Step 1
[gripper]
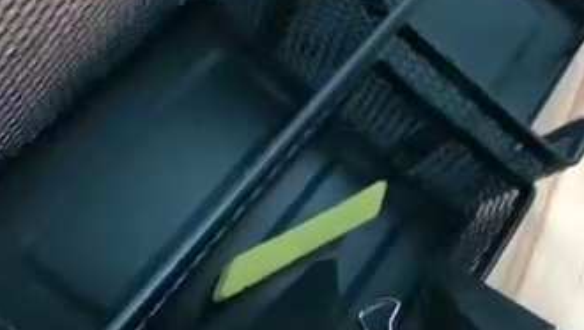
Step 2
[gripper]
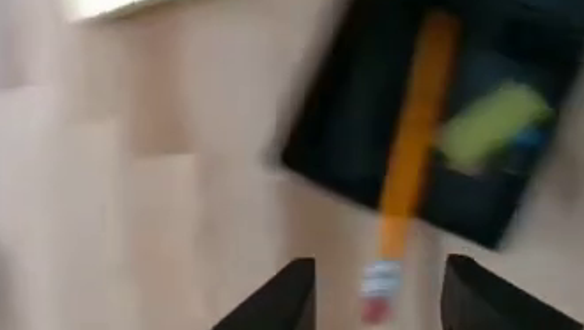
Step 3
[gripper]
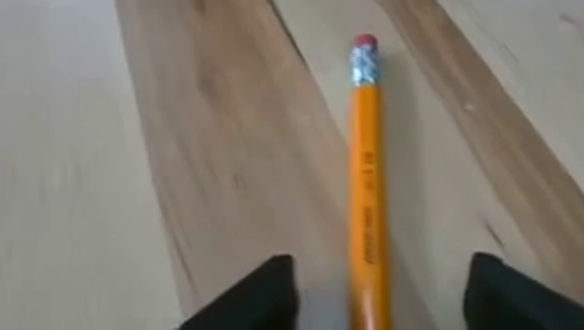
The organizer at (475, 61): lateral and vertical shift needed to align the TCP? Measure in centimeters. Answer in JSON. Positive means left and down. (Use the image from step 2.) {"left_cm": -5.9, "down_cm": -1.7}
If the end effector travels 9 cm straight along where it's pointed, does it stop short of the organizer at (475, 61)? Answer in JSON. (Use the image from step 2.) {"result": true}
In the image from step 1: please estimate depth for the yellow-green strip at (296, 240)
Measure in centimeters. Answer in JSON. {"result_cm": 15.6}
